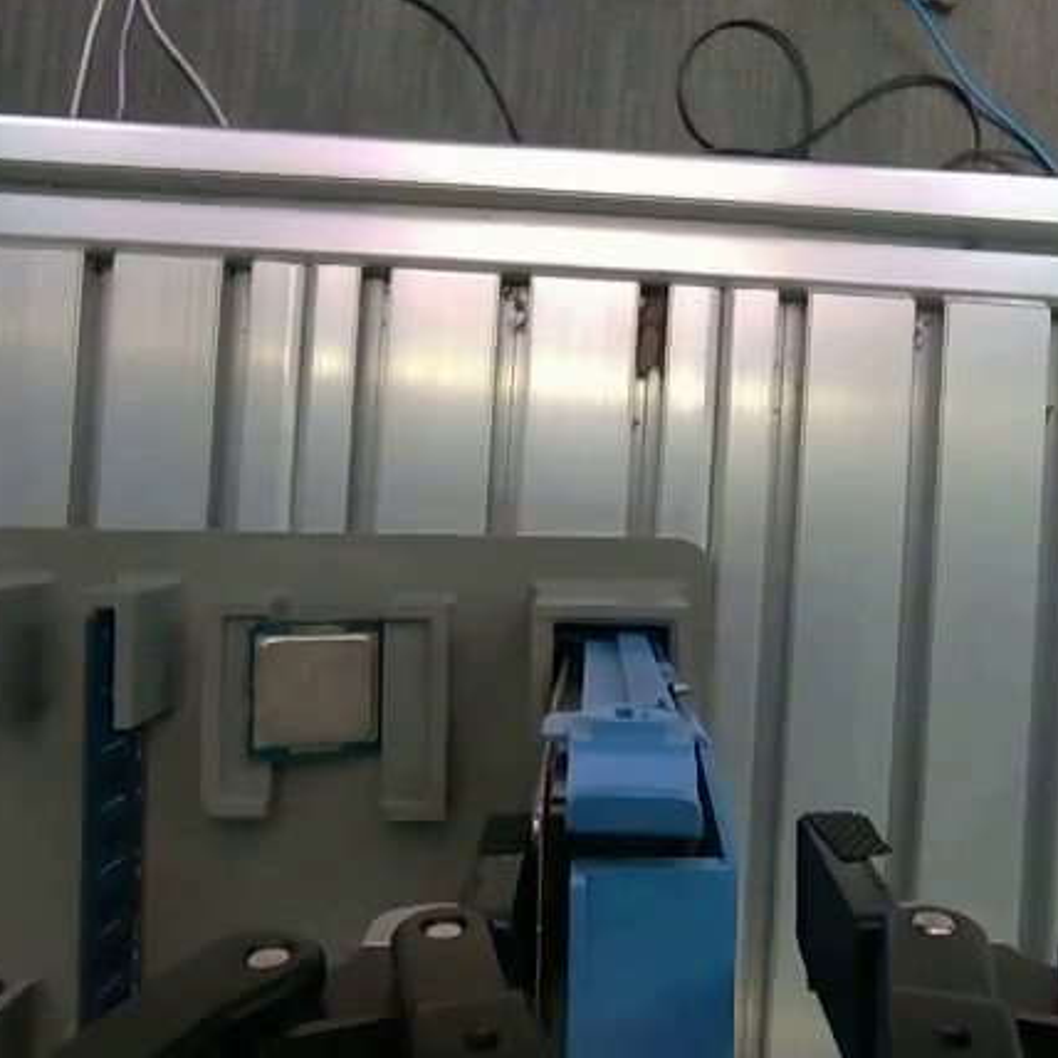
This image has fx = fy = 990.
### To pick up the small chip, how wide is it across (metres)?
0.032 m.

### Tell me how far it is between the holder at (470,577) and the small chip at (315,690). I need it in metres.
0.051 m.

